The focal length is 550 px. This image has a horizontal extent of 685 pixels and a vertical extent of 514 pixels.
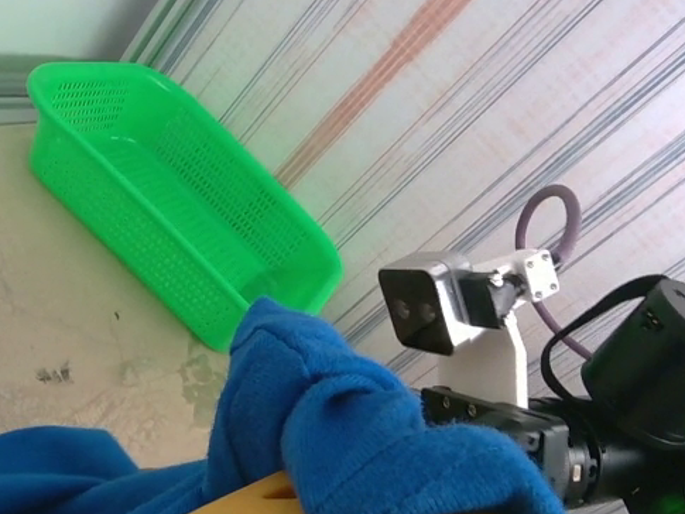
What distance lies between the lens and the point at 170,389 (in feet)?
1.701

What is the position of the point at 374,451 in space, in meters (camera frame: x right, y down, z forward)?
(0.004, 0.025, 0.071)

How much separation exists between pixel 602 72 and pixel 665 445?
19.60 inches

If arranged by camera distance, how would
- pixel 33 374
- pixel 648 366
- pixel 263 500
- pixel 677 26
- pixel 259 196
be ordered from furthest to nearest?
pixel 259 196 → pixel 677 26 → pixel 33 374 → pixel 648 366 → pixel 263 500

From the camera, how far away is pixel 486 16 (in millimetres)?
644

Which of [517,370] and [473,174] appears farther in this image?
[473,174]

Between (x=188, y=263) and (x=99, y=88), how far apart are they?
26.2 centimetres

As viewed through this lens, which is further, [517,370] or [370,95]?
[370,95]

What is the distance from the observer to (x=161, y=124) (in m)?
0.748

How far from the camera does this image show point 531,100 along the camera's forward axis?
2.143 ft

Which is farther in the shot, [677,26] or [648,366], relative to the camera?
[677,26]

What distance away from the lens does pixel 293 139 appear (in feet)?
2.437

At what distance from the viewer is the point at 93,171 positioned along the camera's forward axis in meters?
0.528

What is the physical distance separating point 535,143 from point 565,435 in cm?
51.1

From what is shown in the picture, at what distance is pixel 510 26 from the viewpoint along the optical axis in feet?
2.098

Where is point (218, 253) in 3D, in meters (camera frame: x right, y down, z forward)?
(-0.163, -0.004, 0.718)

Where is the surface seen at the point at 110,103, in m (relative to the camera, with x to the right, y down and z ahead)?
(-0.285, -0.188, 0.677)

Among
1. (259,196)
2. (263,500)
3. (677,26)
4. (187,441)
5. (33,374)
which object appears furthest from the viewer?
(259,196)

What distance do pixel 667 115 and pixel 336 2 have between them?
0.401 metres

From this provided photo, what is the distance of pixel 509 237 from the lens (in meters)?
0.699

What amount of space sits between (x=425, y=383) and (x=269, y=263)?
11.00 inches

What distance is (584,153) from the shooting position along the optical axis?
0.652m

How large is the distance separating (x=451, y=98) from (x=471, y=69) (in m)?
0.038
